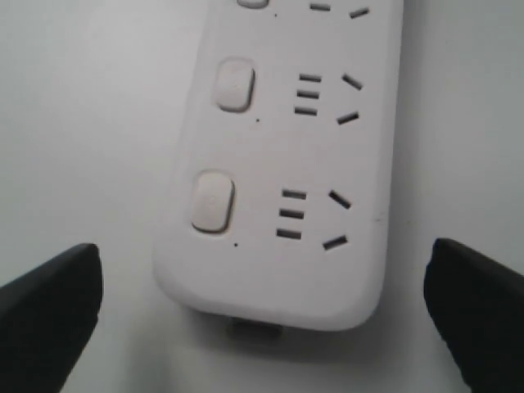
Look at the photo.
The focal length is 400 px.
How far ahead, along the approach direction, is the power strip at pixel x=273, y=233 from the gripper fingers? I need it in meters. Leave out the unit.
0.006
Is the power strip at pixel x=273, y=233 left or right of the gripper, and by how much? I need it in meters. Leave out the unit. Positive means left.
-0.002
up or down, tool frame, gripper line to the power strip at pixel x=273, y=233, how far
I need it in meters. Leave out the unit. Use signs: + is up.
0.014
